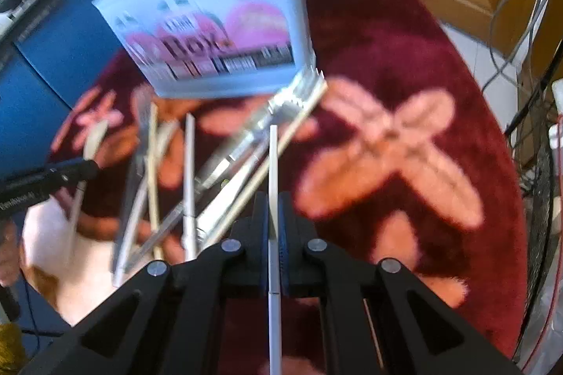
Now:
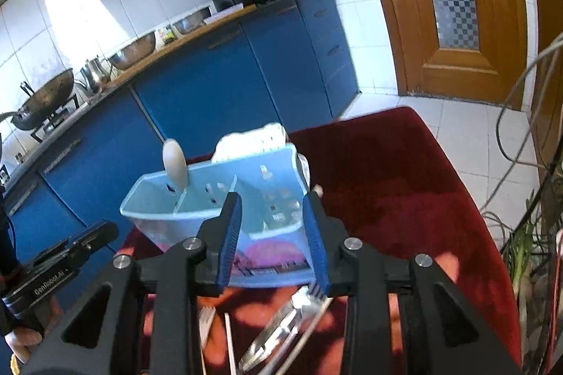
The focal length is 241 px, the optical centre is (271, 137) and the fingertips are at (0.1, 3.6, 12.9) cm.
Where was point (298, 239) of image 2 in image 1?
[287, 3]
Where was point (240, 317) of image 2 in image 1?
[206, 124]
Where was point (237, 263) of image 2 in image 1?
[212, 46]
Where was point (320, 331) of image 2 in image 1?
[300, 139]
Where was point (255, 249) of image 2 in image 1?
[236, 19]
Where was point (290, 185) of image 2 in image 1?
out of view
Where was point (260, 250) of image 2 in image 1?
[242, 20]
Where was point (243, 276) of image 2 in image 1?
[216, 73]
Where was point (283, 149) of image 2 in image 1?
out of view
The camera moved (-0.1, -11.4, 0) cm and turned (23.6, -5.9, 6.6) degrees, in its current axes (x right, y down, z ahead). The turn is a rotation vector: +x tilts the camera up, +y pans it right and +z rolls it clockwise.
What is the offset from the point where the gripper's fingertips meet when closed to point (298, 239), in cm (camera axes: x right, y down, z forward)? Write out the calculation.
Same point in image 1: (287, 3)
Lens distortion: too large to triangulate
Depth ≈ 18.3 cm
Right of the camera ≈ 2.3 cm
Down from the camera ≈ 8.3 cm
Offset = (right, down, depth) - fingertips = (2.3, 8.3, 18.3) - (0.1, 3.6, 12.9) = (2.2, 4.7, 5.4) cm
Between the fingers? no
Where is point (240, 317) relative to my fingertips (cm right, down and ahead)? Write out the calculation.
Same point in image 1: (206, 124)
Lens distortion: too large to triangulate
Depth ≈ 20.8 cm
Right of the camera ≈ -3.3 cm
Down from the camera ≈ 19.7 cm
Offset = (right, down, depth) - fingertips = (-3.3, 19.7, 20.8) - (0.1, 3.6, 12.9) = (-3.4, 16.1, 7.9) cm
Between the fingers? no
